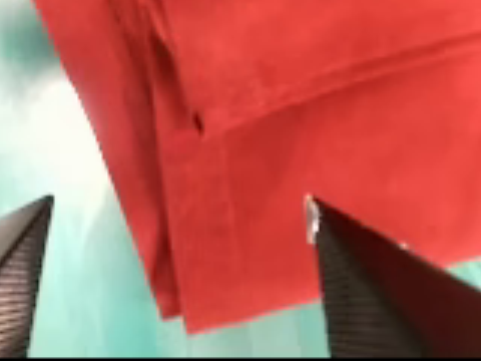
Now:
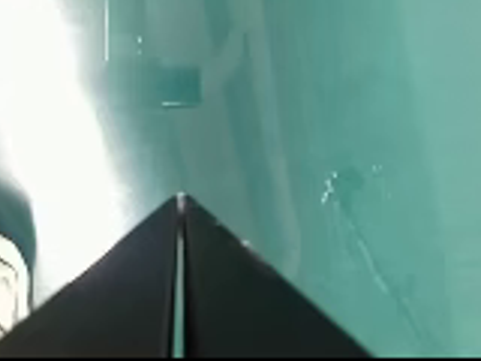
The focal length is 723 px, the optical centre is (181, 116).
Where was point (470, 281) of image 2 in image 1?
out of view
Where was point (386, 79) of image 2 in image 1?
out of view
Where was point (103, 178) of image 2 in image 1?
[0, 93]
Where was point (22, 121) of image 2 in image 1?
out of view
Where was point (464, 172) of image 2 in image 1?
out of view
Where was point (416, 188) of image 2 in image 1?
out of view
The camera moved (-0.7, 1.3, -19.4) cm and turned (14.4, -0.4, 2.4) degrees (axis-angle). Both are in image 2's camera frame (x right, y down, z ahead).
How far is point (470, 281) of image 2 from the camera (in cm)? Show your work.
In image 1: out of view, so can't triangulate
Depth by eye: about 41.5 cm
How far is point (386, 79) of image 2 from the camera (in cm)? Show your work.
In image 1: out of view, so can't triangulate
Depth by eye: about 40.1 cm
